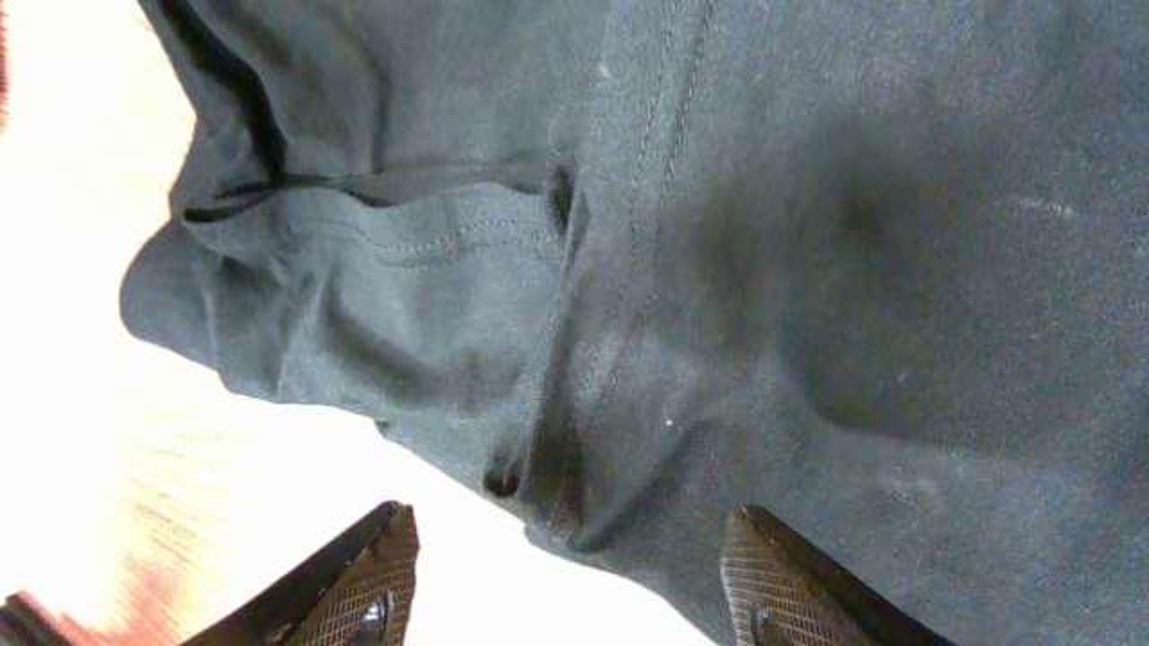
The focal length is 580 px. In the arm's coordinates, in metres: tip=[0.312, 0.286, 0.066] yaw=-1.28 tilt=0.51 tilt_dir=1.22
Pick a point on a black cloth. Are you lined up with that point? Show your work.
Black cloth: pixel (695, 252)
Spot straight below the gripper: (658, 437)
Gap right in the picture ~ 0.007 m
Gap up in the picture ~ 0.045 m
Picture right, in the arm's axes = (cos(yaw), sin(yaw)) = (cos(-1.28), sin(-1.28)) = (0.287, -0.958)
Picture up, in the arm's axes = (-sin(yaw), cos(yaw)) = (0.958, 0.287)
Move = gap right * picture right + gap up * picture up = 0.007 * (0.287, -0.958) + 0.045 * (0.958, 0.287) = (0.045, 0.006) m
Goal = tip + move = (0.312, 0.286) + (0.045, 0.006) = (0.357, 0.292) m
Length of the move = sqrt(0.045**2 + 0.006**2) = 0.045 m
Lined up (within 0.02 m)? 0.045 >= 0.02, so no
